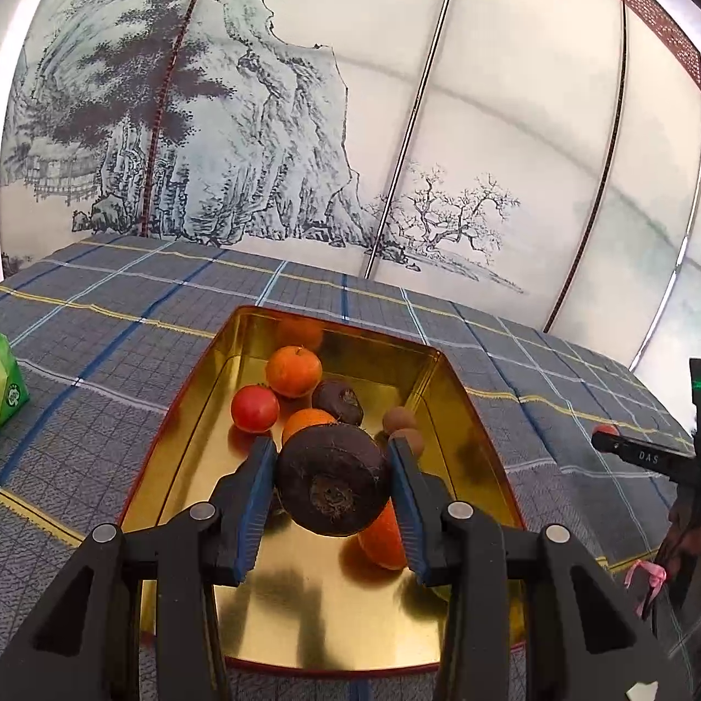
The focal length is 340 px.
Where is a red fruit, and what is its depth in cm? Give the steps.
Pixel: (253, 407)
Opposite edges: (230, 409), (279, 409)
Apparent size = 279 − 230 = 49 px
Real size ≈ 3.0 cm
Depth = focal length × real size ÷ apparent size = 340 × 3.0 ÷ 49 = 20.8 cm
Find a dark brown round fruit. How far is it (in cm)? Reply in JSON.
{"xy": [332, 473], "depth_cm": 9.8}
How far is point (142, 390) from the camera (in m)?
0.217
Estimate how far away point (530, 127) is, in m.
0.511
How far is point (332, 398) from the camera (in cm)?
22.0
